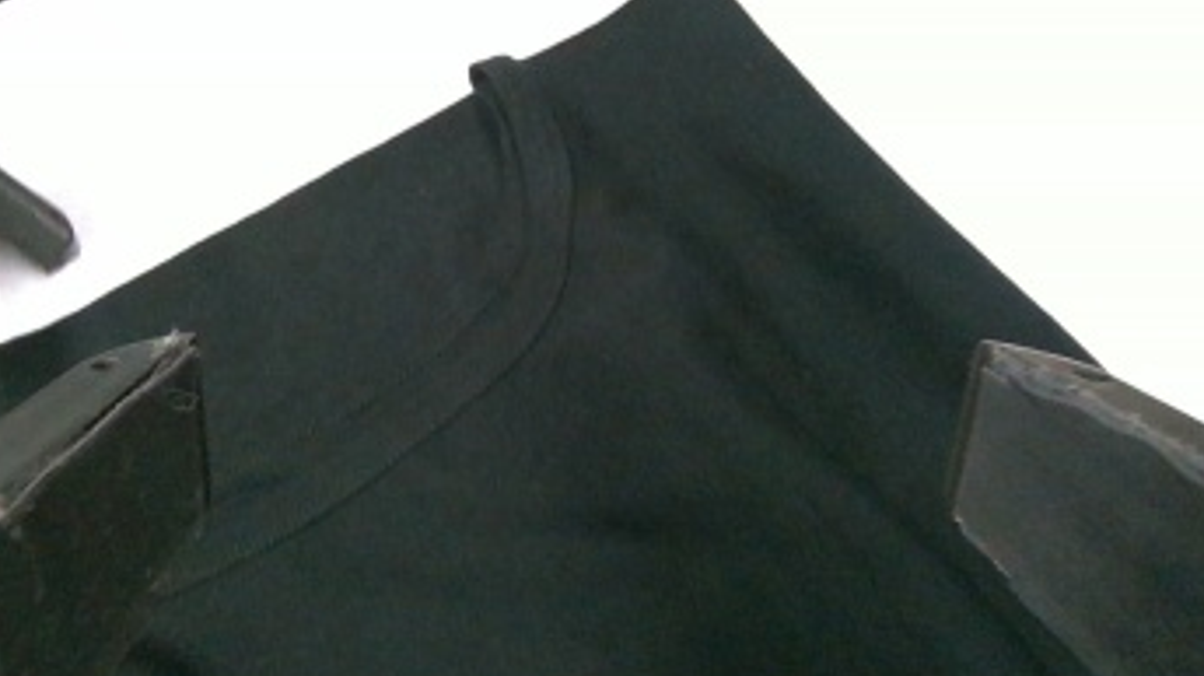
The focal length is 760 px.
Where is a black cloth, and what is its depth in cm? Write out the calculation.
Pixel: (589, 334)
Edges: (15, 341), (1072, 341)
Span in the image = 1072 − 15 = 1057 px
Physical span ≈ 34.7 cm
Distance = focal length × physical span ÷ span in the image = 760 × 34.7 ÷ 1057 = 24.9 cm
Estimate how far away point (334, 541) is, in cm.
22.5
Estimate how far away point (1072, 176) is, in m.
0.239
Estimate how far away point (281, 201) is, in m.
0.288
